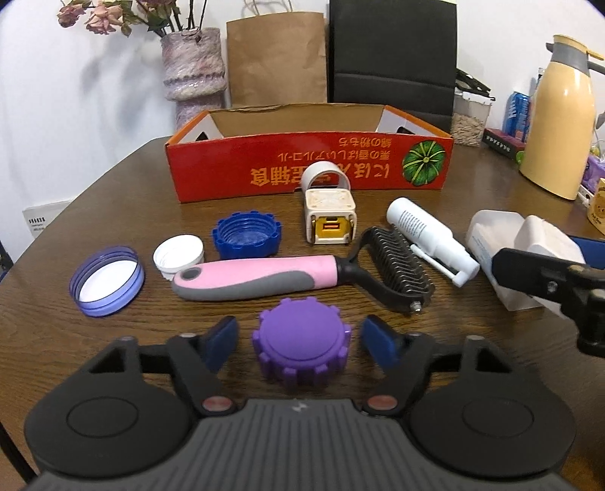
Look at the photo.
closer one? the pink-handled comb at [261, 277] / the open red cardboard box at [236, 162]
The pink-handled comb.
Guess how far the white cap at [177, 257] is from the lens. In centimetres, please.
19.8cm.
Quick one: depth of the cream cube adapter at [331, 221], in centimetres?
22.3cm.
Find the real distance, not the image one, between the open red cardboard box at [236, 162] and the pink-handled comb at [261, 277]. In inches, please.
6.0in.
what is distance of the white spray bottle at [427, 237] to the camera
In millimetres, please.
209mm.
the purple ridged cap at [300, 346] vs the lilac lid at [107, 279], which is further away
The lilac lid.
